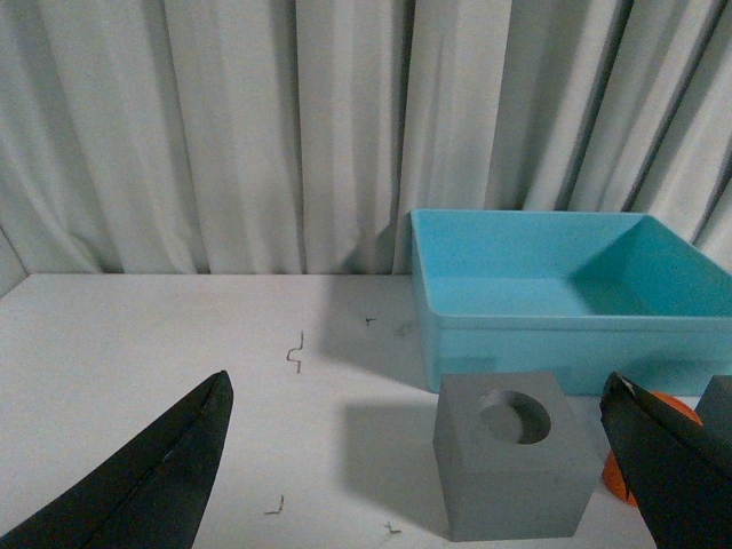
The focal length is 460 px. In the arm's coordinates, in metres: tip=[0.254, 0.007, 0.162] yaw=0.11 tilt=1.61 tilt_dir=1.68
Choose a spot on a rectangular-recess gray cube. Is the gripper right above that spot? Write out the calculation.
Rectangular-recess gray cube: at (721, 403)
Spot straight below the gripper: below the picture
Error right in the picture ~ 0.283 m
Error up in the picture ~ 0.193 m
Picture right, in the arm's axes = (cos(yaw), sin(yaw)) = (cos(0.11), sin(0.11)) = (0.994, 0.110)
Picture up, in the arm's axes = (-sin(yaw), cos(yaw)) = (-0.110, 0.994)
Move = error right * picture right + error up * picture up = 0.283 * (0.994, 0.110) + 0.193 * (-0.110, 0.994) = (0.260, 0.223) m
Target = tip + move = (0.254, 0.007) + (0.260, 0.223) = (0.514, 0.230) m
Distance to move = sqrt(0.260**2 + 0.223**2) = 0.343 m
Lined up (within 0.02 m)? 0.343 >= 0.02, so no
